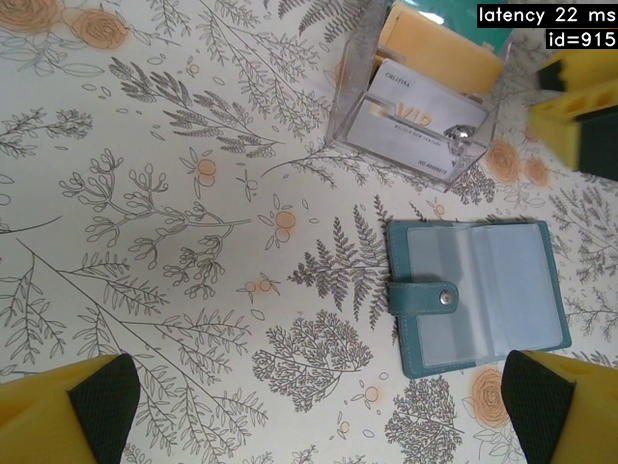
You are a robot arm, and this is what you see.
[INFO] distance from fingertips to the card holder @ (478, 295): 213 millimetres.
